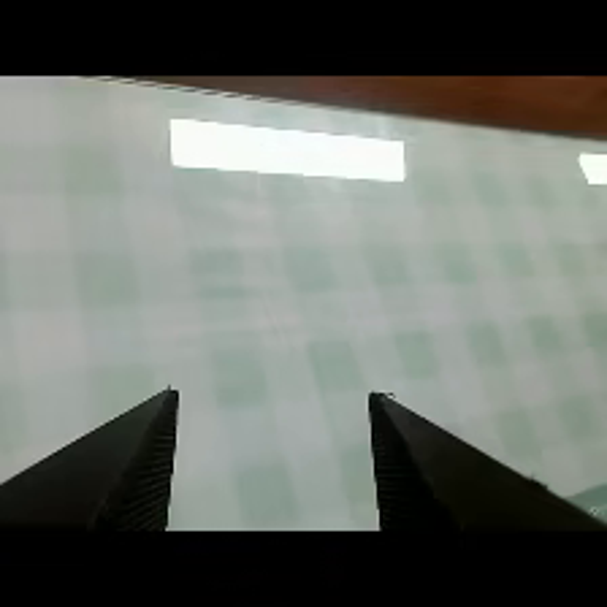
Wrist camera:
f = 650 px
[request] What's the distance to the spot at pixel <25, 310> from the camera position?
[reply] 38.7 cm
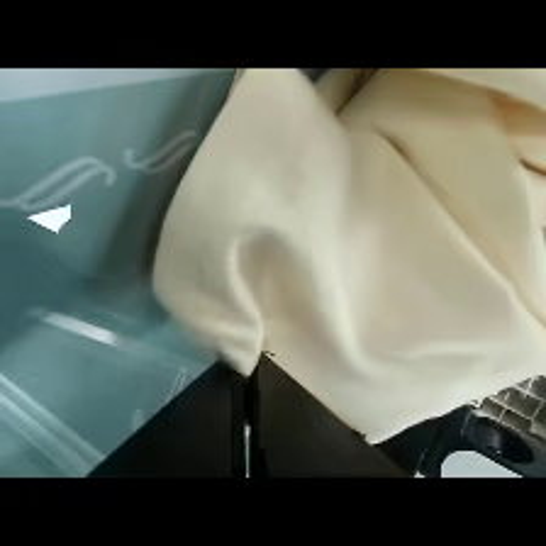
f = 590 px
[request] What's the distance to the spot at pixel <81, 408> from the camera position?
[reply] 17.3 cm
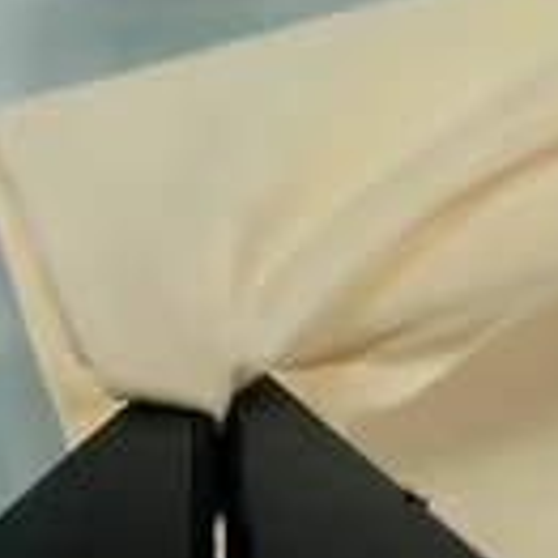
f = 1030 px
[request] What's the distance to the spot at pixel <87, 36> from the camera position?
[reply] 26.0 cm
